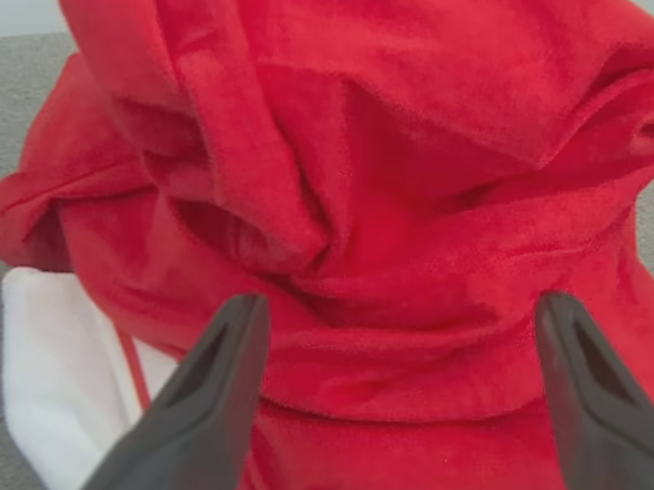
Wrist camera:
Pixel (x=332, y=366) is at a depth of 6 inches.
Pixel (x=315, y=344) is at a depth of 6 inches.
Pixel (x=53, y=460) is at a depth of 6 inches.
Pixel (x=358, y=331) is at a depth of 6 inches.
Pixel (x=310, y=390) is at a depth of 6 inches.
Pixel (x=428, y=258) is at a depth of 5 inches.
